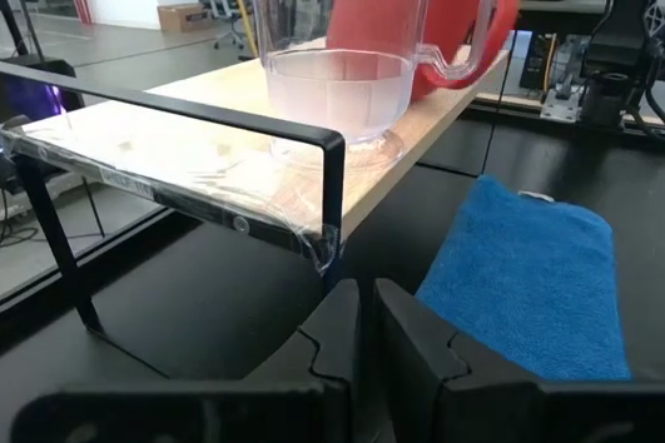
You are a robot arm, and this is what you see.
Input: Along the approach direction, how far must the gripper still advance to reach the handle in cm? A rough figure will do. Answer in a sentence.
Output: It's 9 centimetres.
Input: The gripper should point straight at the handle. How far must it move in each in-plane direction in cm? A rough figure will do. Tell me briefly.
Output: 4 centimetres to the right and 6 centimetres up.
